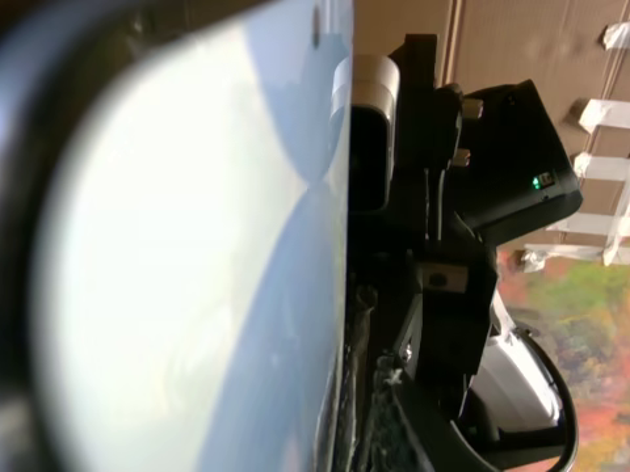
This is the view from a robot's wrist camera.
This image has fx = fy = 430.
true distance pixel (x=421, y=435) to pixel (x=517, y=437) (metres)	0.379
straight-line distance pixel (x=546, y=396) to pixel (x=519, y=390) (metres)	0.029
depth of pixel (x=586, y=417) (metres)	1.290
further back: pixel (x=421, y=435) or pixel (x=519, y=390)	pixel (x=519, y=390)
